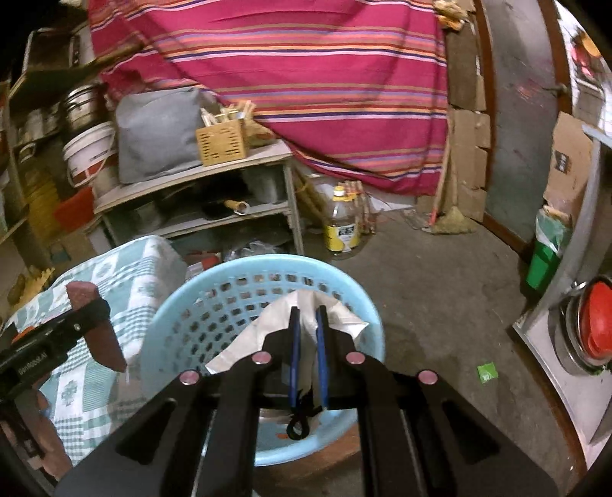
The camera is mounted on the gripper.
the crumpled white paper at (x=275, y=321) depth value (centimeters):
14.0
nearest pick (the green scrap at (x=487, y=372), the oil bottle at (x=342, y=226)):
green scrap
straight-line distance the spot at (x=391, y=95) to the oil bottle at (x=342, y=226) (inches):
28.2
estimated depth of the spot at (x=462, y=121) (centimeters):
103.7
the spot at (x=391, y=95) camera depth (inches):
36.3
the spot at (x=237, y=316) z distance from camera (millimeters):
336
